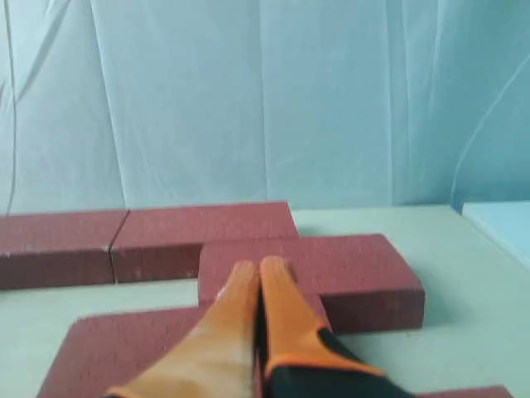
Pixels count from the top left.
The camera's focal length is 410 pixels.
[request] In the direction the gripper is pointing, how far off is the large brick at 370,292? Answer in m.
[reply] Along the tool axis, the large brick at 370,292 sits beyond the tool tip by 0.252 m.
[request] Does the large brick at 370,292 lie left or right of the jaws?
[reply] The large brick at 370,292 is positioned to the gripper's right.
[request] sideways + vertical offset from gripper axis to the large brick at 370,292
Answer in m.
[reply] In the gripper's frame, pointing the fingers straight at the large brick at 370,292 calls for a shift of 0.113 m right and 0.182 m down.
